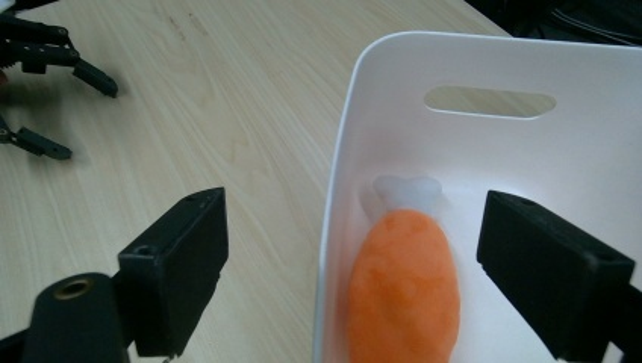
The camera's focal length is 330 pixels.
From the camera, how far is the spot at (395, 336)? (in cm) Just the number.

22.1

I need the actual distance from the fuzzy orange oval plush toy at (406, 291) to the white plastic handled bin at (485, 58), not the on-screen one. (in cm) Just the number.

15.7

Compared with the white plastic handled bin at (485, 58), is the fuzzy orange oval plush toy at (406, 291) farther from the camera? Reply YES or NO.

YES

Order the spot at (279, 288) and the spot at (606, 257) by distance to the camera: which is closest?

spot at (606, 257)

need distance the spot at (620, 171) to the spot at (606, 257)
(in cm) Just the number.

22.9

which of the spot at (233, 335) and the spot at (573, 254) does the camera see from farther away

spot at (233, 335)

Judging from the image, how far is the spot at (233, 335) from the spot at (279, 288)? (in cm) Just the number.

4.7

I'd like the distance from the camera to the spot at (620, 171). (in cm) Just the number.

22.9

